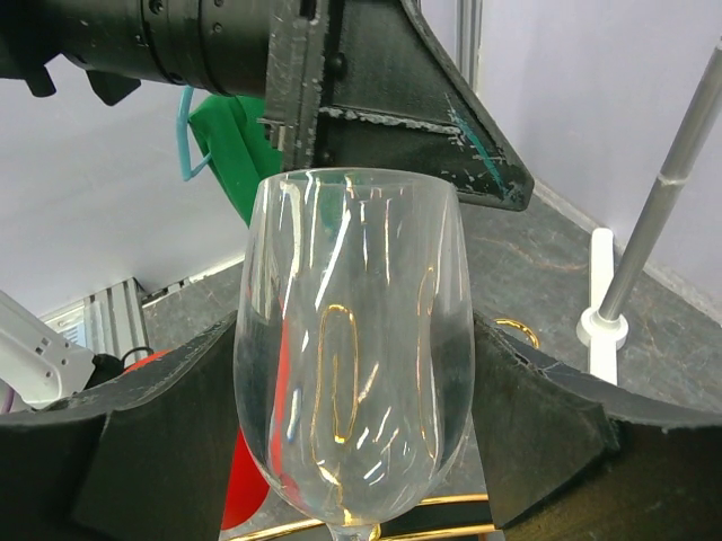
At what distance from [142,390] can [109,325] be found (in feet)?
2.45

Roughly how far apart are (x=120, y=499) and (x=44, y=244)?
0.77 m

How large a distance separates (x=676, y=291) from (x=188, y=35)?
67.9 centimetres

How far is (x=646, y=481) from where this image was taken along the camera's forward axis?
0.06 meters

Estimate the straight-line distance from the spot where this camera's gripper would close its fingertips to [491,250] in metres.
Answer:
0.60

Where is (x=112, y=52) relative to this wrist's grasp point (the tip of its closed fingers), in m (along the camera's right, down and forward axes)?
(-0.101, -0.108, 0.031)

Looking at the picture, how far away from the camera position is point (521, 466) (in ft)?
0.31

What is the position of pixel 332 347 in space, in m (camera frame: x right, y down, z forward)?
(-0.006, 0.017, 0.098)

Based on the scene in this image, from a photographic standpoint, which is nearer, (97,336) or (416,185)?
(416,185)

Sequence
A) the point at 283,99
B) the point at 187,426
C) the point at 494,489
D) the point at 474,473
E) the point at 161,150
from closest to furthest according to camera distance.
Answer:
the point at 187,426 < the point at 494,489 < the point at 283,99 < the point at 474,473 < the point at 161,150

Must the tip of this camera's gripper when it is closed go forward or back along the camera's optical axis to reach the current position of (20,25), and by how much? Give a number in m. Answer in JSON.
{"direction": "forward", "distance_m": 0.024}

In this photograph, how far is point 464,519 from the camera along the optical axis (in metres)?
0.22

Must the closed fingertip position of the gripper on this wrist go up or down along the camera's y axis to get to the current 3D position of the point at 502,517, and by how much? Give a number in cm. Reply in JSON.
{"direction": "down", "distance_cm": 4.4}

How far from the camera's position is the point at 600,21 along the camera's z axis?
1.821 feet

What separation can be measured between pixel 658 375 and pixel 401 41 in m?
0.56

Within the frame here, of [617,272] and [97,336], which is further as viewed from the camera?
[97,336]

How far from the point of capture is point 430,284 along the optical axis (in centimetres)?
10.6

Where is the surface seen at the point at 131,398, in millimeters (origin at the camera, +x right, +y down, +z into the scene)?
(-40, 22, 76)

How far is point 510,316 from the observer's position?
0.62 meters

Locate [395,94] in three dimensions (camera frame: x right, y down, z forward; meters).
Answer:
(0.011, -0.058, 0.143)

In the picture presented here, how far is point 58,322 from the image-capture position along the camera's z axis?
0.74m

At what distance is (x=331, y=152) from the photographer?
150mm

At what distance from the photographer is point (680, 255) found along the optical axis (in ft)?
1.92

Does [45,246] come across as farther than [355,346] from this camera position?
Yes

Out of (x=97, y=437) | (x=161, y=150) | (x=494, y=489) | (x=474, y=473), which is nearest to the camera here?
(x=97, y=437)

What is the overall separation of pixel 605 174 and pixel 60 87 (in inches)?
30.02

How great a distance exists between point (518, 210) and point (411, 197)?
6.8cm
